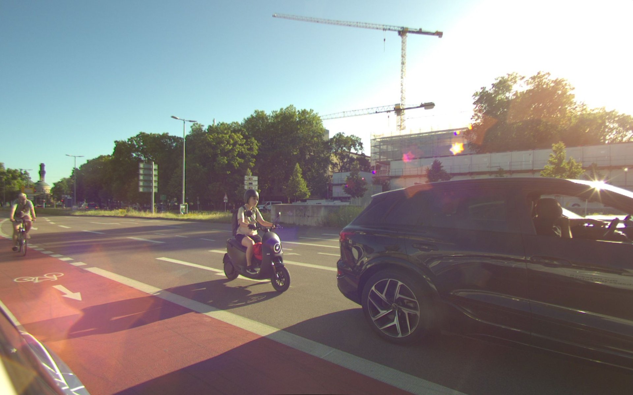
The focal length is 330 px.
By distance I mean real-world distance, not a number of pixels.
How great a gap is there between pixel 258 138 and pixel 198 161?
14.0 metres

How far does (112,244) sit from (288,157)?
63.0 m

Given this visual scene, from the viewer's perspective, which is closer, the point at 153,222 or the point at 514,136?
the point at 153,222

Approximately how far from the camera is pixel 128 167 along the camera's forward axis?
3108 inches

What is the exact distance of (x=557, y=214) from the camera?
10.8 ft

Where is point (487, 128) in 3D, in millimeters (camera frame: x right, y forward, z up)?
(28319, 52882, 10681)

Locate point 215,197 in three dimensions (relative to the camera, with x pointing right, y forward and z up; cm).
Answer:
(-1839, 6324, -30)

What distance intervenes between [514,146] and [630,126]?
19548 mm

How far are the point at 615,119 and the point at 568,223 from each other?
7073 cm

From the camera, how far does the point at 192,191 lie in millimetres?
67888

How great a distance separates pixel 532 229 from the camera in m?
2.69

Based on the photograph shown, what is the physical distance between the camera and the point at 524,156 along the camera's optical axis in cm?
4256

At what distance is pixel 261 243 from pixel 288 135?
7485 centimetres

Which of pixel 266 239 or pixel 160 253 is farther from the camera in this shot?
pixel 160 253

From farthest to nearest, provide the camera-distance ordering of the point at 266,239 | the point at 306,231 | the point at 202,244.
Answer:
1. the point at 306,231
2. the point at 202,244
3. the point at 266,239

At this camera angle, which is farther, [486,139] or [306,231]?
[486,139]

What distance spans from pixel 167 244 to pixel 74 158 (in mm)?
48278

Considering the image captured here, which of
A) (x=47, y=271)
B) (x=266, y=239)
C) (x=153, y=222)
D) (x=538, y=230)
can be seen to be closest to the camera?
(x=538, y=230)

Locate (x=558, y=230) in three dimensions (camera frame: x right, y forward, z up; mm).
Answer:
(2304, 3066, -310)

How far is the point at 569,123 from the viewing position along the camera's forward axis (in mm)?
50568

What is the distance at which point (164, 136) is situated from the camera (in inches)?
2970

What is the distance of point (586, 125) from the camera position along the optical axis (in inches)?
2135

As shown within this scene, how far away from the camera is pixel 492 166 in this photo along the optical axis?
44.9 metres
